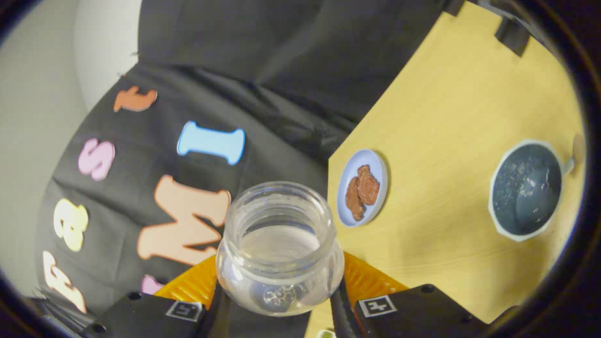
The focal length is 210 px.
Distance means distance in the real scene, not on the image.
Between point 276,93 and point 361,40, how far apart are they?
1.825ft

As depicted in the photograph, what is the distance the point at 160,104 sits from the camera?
0.946 m

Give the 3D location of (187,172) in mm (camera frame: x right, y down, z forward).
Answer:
(-455, 19, 769)

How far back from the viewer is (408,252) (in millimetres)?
295

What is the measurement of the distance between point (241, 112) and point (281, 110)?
0.206 m

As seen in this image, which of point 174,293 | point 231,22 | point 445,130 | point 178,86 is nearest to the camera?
point 174,293

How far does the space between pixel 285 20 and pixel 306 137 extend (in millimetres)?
661

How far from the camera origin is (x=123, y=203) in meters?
0.630

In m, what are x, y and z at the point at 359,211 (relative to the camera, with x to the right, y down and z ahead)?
(0.134, 0.108, 0.458)

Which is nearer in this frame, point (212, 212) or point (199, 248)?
point (199, 248)

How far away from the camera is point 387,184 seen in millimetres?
411

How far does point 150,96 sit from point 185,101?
28.1 centimetres

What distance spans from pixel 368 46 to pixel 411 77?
1.803ft

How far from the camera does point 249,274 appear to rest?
0.088 m

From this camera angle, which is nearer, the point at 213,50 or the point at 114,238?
the point at 114,238

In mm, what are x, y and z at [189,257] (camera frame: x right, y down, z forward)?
(-376, 356, 602)

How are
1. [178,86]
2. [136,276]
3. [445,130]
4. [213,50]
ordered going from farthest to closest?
[178,86] > [213,50] > [136,276] > [445,130]

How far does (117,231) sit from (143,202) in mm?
194

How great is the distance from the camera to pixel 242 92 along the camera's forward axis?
3.417 ft

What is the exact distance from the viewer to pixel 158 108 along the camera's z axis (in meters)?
0.925

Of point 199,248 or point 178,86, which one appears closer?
point 199,248

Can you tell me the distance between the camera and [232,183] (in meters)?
0.786

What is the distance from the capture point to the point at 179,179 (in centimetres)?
74.4
